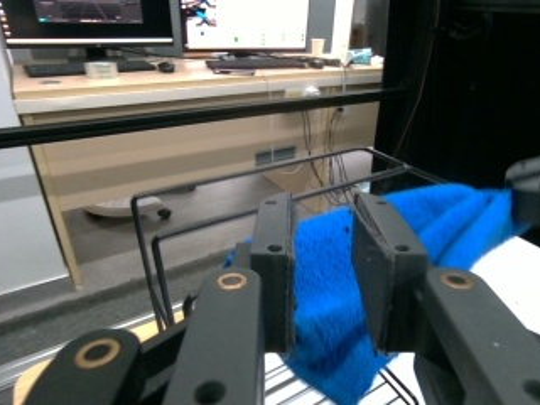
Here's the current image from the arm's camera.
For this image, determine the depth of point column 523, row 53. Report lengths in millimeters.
1228 mm
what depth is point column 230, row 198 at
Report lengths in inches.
81.8 in
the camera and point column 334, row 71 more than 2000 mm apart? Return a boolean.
false
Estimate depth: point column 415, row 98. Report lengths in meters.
1.421 m
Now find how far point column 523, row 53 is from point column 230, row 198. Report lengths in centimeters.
148.1 cm
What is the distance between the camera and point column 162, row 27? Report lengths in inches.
61.6 in
